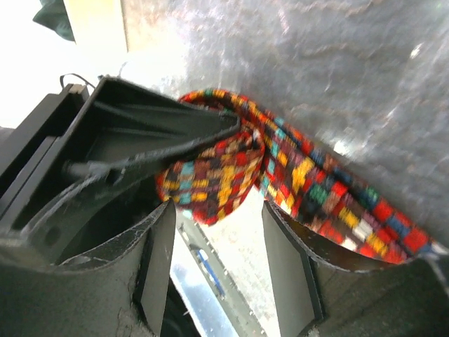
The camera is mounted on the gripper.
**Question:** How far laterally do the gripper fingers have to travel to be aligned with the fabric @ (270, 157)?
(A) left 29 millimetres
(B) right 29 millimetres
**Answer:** B

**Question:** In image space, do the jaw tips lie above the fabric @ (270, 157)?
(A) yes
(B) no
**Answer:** B

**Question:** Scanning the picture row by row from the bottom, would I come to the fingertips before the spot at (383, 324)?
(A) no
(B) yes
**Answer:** A

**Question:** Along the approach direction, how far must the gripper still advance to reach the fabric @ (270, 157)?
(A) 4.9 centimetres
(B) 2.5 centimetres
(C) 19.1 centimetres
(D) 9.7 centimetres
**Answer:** B

